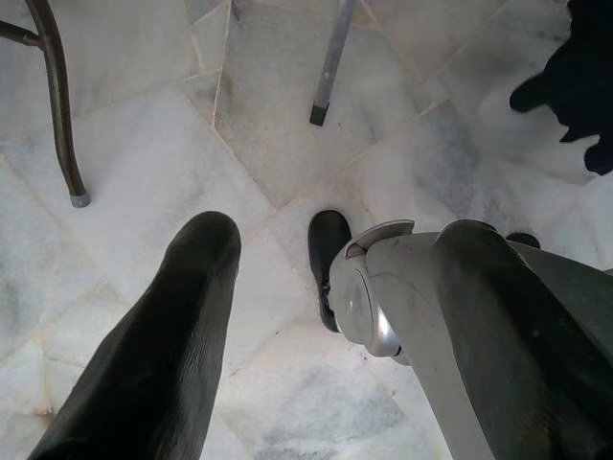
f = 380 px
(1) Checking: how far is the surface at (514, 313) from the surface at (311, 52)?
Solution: About 57.9 cm.
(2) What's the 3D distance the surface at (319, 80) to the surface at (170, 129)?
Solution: About 23.6 cm.
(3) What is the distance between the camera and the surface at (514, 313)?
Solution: About 6.9 cm.
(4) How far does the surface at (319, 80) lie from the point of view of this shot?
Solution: About 57.6 cm.
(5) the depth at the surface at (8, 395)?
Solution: About 58.9 cm.
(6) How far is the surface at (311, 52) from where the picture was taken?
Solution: About 57.3 cm.
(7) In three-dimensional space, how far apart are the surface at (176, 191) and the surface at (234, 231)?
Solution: About 51.8 cm.
